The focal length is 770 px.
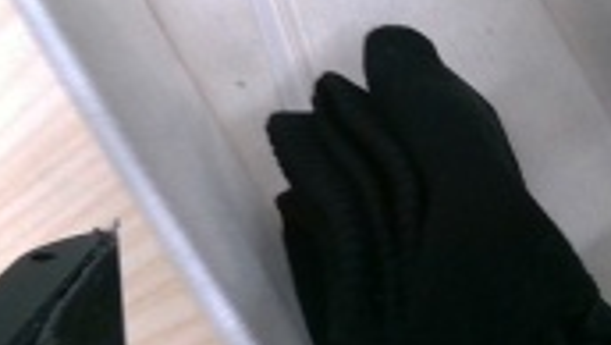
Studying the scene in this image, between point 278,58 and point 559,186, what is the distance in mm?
90

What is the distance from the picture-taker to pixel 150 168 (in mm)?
139

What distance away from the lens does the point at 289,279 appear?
19.8 cm

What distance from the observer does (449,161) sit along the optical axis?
0.616ft

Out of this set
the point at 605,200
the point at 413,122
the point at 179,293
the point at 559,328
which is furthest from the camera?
the point at 179,293

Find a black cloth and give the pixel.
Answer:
(442,254)

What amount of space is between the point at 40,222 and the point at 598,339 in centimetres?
17.0

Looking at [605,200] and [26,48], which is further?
[26,48]

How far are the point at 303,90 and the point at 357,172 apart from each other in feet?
0.144

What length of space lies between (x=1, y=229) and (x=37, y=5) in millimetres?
128

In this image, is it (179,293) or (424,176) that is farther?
(179,293)

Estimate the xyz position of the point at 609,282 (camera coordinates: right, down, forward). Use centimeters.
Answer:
(8.8, 3.2, 21.7)

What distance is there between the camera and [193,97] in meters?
0.226

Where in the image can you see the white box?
(126,151)

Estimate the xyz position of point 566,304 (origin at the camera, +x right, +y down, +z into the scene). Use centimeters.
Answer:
(6.0, 3.0, 17.2)

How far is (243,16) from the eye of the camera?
0.760 feet

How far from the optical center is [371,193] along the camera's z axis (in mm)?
189

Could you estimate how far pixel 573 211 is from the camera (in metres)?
0.219

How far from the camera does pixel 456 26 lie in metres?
0.225
